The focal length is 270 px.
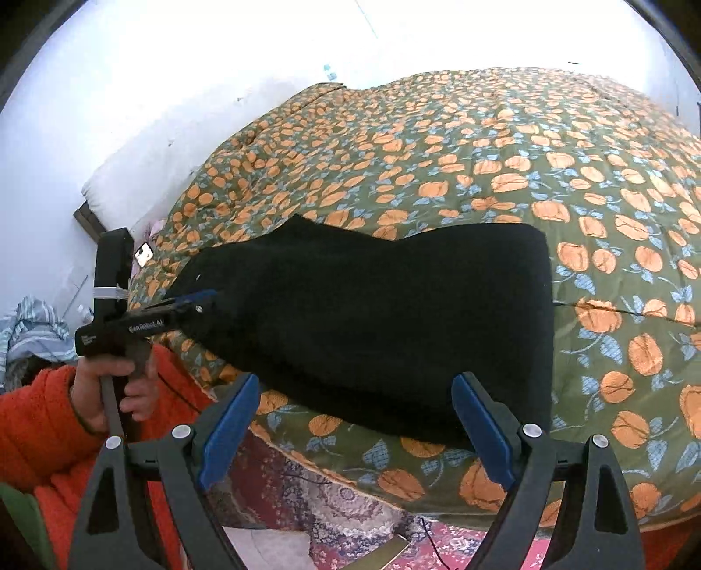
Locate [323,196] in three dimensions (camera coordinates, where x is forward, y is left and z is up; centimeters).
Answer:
(49.9, 6.2, 20.5)

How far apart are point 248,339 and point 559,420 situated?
0.988 feet

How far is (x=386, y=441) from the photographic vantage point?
0.505 feet

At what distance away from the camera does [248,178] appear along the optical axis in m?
0.82

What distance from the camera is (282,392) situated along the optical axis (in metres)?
0.23

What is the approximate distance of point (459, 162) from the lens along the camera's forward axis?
37.6cm

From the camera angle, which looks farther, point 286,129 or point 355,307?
point 286,129

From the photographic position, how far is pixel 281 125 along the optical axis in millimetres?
971

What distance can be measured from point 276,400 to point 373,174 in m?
0.42

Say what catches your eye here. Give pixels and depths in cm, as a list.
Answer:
- patterned red rug (341, 504): 52.0 cm

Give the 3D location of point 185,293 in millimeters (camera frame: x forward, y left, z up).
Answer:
(425, 311, 14)

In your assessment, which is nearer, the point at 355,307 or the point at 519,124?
the point at 355,307

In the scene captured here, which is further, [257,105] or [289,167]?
[257,105]

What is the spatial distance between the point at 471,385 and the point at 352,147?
708mm

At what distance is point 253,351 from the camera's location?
0.910 feet

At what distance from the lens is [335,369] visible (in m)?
0.20

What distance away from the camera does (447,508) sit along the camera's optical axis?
0.380 ft

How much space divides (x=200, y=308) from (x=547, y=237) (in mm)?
328
